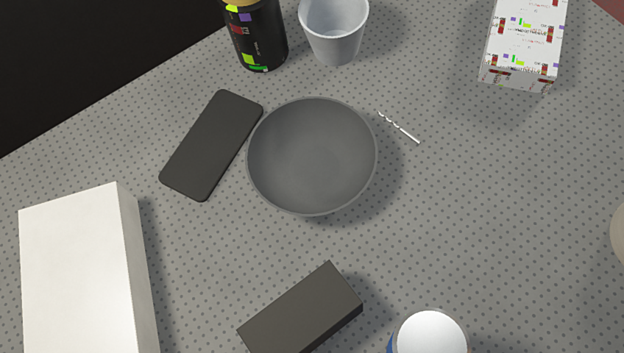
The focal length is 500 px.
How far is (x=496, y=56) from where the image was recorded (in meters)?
0.63

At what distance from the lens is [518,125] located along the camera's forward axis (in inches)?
24.77

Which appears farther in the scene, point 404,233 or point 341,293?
point 404,233

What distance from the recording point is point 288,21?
730 mm

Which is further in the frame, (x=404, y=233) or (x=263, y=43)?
(x=263, y=43)

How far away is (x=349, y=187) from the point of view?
1.974 feet

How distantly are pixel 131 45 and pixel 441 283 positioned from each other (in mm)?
628

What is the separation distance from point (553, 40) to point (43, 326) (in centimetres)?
67.8

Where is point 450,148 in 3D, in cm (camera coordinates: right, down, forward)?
(17.4, -3.5, 62.5)

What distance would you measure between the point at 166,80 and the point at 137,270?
0.28 m

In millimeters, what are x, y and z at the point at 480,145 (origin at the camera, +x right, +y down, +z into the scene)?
(211, -39, 623)

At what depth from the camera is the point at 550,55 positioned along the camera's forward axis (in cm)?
61.9

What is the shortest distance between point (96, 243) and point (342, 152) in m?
0.31

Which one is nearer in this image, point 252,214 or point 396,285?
point 396,285

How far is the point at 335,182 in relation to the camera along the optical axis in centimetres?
61.6

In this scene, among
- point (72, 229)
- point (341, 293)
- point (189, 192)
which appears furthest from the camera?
point (189, 192)

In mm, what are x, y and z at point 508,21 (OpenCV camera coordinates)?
(255, -200, 645)

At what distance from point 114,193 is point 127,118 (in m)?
0.15

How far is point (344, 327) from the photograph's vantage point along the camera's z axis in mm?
550

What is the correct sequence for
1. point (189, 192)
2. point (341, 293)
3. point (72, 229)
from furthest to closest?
1. point (189, 192)
2. point (72, 229)
3. point (341, 293)

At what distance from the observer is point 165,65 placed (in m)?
0.72

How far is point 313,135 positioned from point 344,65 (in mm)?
120

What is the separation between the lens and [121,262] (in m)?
0.54
